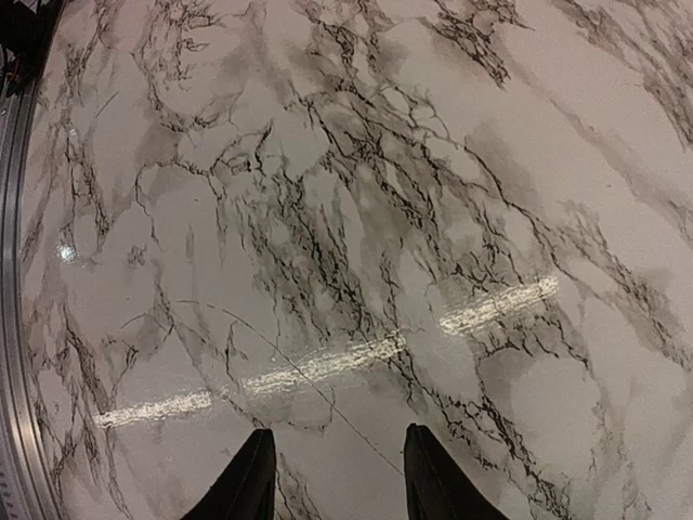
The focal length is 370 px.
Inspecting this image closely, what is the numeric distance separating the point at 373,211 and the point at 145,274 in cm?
13.7

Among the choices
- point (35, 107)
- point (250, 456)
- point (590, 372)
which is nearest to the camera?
point (250, 456)

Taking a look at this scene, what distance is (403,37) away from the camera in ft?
0.652

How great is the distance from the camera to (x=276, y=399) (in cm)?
17.0

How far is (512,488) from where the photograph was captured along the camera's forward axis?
13.7 centimetres

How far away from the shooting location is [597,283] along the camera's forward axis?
14.8 centimetres

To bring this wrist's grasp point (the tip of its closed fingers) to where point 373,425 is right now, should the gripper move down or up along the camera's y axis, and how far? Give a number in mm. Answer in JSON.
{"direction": "down", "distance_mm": 25}

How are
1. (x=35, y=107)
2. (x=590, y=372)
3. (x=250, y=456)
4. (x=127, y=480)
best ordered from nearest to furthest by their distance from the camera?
1. (x=250, y=456)
2. (x=590, y=372)
3. (x=127, y=480)
4. (x=35, y=107)

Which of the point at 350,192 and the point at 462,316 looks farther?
the point at 350,192

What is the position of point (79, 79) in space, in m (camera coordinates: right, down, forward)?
(-0.252, -0.173, 0.276)

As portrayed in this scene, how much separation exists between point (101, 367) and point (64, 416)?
0.060 metres

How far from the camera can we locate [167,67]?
24.1 centimetres

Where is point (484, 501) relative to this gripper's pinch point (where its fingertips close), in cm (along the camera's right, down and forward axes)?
(2.7, -0.5, -3.6)

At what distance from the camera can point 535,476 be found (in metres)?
0.135

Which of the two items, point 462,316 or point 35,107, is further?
point 35,107

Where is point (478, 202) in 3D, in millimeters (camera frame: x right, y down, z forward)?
(67, -26, 169)

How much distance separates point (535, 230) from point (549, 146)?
0.155 ft

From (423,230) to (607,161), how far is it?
0.359 feet

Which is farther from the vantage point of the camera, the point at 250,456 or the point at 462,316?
the point at 462,316

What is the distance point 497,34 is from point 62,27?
1.664ft

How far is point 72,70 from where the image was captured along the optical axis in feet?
0.938

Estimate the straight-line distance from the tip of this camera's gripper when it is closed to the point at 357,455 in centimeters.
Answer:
7.5

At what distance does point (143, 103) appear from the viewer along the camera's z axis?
238 mm

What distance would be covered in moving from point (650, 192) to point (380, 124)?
153mm

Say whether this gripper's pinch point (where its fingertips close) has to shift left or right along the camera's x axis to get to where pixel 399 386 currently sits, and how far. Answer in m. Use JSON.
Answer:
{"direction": "right", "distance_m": 0.026}

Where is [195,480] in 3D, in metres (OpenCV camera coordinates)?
(-0.078, 0.122, 0.170)

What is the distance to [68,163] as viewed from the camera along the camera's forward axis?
24.8cm
